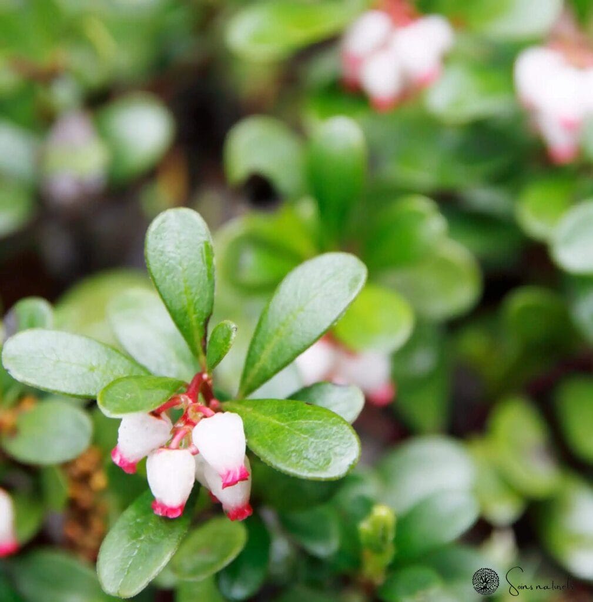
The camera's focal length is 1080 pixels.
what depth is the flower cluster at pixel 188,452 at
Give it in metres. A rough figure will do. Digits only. 0.09
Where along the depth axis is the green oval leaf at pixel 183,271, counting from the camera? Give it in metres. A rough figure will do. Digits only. 0.10
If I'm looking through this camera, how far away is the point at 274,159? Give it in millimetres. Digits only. 140
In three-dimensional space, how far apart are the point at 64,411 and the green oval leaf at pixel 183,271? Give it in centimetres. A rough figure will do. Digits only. 2
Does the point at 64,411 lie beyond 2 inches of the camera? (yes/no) Yes.
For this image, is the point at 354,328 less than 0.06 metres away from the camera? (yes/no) No.
